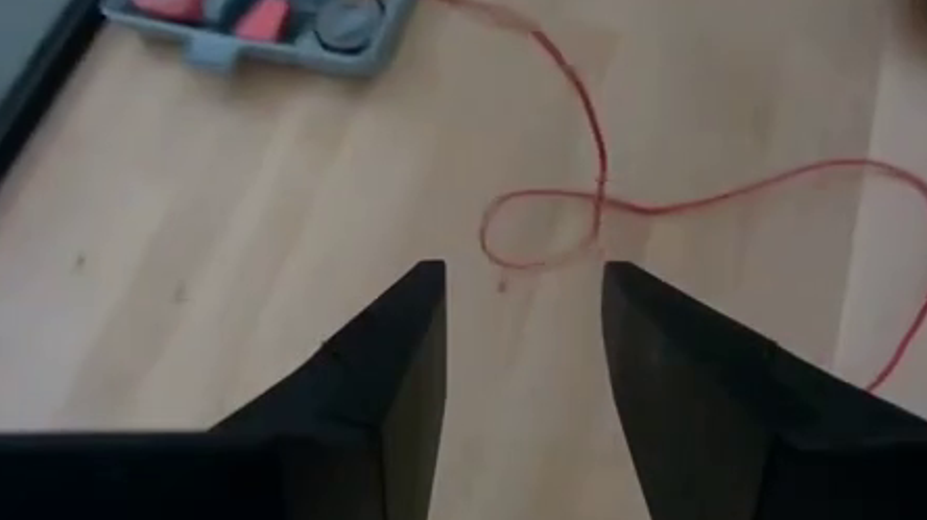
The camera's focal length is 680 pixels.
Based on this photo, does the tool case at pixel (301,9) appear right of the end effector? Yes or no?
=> no
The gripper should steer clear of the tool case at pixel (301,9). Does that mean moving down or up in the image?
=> down
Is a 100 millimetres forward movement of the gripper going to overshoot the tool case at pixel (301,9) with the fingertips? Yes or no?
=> no
